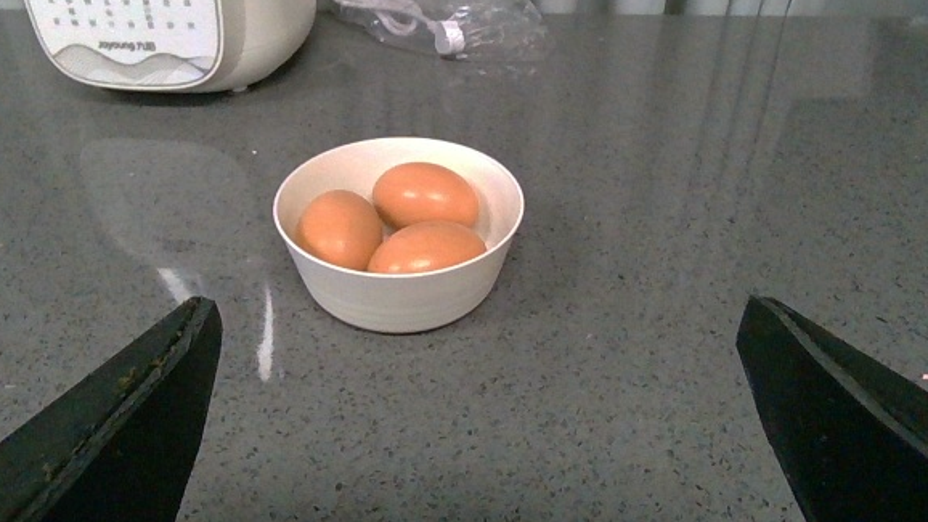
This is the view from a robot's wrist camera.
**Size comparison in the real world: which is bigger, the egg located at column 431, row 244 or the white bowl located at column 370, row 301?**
white bowl

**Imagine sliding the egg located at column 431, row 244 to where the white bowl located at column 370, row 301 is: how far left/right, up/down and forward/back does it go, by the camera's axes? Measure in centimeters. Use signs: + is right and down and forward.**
(-2.6, 2.3, -0.7)

